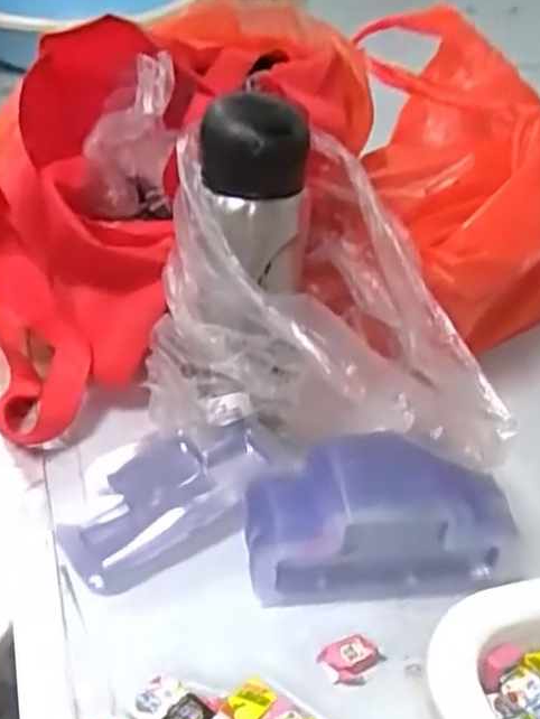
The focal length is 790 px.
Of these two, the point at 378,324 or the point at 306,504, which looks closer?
the point at 306,504

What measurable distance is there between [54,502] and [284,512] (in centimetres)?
16.0

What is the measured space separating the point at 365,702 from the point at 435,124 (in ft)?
1.488

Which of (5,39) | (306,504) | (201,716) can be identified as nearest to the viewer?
(201,716)

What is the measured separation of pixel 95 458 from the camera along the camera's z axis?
0.502 metres

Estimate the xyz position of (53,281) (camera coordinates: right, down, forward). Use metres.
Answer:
(-0.145, -0.052, 0.535)

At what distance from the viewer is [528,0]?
130.8 cm

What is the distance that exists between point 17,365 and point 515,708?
0.378m

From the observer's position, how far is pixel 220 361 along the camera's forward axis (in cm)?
45.8

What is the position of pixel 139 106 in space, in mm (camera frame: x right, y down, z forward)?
(-82, -157, 508)

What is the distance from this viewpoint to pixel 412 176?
55.4 centimetres

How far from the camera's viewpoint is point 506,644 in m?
0.335

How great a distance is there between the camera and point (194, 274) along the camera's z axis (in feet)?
1.453

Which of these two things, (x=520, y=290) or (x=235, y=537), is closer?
(x=235, y=537)

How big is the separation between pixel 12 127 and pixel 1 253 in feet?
0.364

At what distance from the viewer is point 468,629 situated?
0.329 meters

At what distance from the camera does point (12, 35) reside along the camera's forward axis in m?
0.944

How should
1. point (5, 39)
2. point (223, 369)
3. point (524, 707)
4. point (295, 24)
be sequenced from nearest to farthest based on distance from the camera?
1. point (524, 707)
2. point (223, 369)
3. point (295, 24)
4. point (5, 39)

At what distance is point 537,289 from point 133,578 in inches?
15.41

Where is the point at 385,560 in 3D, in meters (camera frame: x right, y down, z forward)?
(0.063, 0.109, 0.423)

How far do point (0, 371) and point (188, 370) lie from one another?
8.33 inches

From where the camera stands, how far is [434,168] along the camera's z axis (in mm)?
555

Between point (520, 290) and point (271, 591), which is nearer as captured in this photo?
point (271, 591)
